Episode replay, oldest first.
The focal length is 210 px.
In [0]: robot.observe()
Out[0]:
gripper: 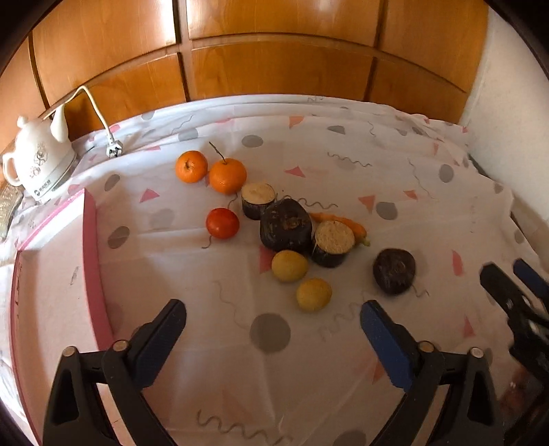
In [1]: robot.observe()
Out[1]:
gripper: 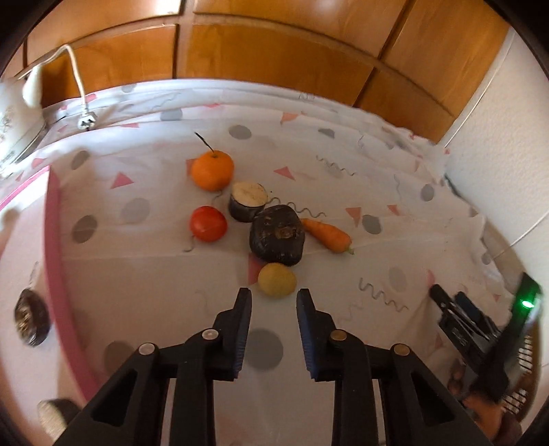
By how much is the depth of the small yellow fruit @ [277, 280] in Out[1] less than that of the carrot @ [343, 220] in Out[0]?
1.6 inches

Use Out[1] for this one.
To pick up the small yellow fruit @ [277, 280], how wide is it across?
1.1 inches

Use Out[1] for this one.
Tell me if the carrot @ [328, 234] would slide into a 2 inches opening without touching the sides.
yes

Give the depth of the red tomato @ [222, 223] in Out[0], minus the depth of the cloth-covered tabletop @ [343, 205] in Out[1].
-2.2 inches

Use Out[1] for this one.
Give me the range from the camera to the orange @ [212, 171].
6.9 inches

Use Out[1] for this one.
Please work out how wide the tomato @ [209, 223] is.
1.1 inches

